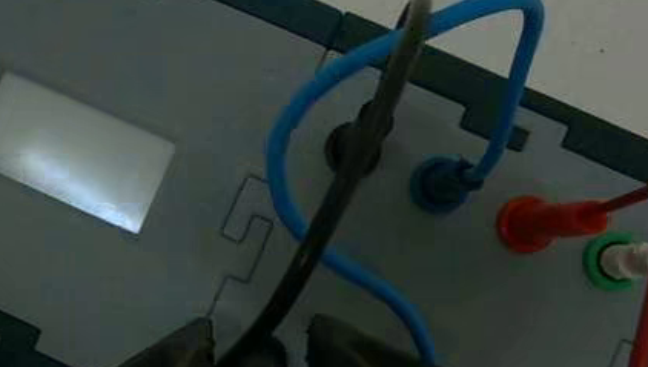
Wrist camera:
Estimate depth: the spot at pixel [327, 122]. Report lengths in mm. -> 165 mm.
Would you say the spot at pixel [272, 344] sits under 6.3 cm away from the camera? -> no
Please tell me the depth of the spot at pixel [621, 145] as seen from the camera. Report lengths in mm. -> It's about 172 mm away.
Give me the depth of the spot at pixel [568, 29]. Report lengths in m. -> The camera is 0.264 m from the spot at pixel [568, 29].
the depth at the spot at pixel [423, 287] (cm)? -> Somewhere near 16.3 cm.
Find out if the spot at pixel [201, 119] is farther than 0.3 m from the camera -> no
